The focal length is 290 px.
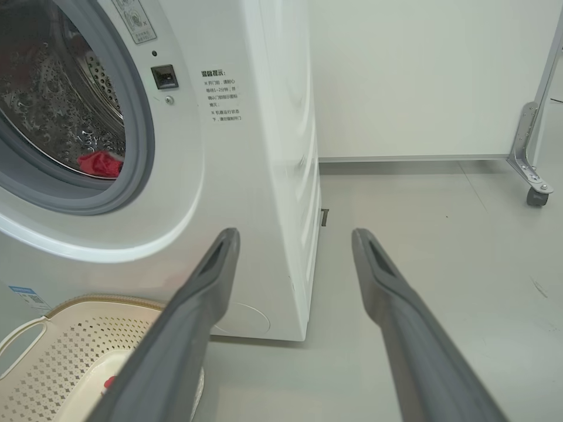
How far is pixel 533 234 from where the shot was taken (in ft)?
2.082

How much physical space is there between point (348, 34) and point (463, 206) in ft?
1.738

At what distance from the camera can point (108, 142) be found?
2.142 ft

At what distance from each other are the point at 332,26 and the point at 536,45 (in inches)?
19.24

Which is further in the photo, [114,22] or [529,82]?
[529,82]

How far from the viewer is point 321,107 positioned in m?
0.837

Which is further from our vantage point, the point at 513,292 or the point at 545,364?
the point at 513,292

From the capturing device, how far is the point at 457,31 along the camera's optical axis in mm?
686

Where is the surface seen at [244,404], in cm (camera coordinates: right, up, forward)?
(-5.8, -30.0, 41.7)

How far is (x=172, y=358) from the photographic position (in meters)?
0.060

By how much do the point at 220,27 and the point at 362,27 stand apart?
624 millimetres

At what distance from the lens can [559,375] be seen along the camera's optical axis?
0.386 m

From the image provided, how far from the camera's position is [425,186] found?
86.3 centimetres

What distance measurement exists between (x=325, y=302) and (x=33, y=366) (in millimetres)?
496

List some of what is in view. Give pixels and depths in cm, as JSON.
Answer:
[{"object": "clothes", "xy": [99, 164], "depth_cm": 45.0}, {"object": "caster wheel", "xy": [533, 196], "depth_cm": 70.2}, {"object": "white panel", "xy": [424, 76], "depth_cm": 74.8}]

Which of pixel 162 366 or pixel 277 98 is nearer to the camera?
pixel 162 366

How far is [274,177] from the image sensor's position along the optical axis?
0.982ft

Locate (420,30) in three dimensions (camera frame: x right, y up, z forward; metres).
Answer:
(0.329, 0.430, 0.699)
